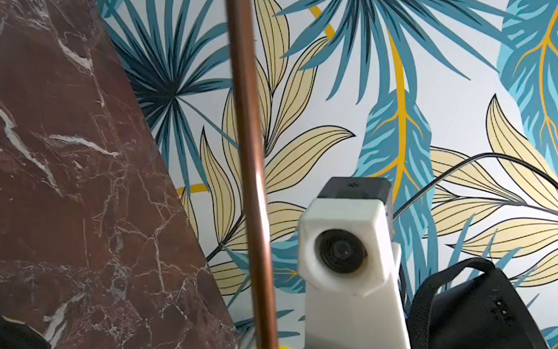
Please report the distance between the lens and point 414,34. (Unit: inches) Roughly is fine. 26 in or so.
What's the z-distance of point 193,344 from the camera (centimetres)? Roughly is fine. I'd estimate 55 cm.
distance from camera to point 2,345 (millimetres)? Estimated at 292 mm.
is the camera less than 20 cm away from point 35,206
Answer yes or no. No.
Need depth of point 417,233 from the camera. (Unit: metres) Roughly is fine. That's 0.68 m.
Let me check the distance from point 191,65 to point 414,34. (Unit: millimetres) Just about 418 mm.
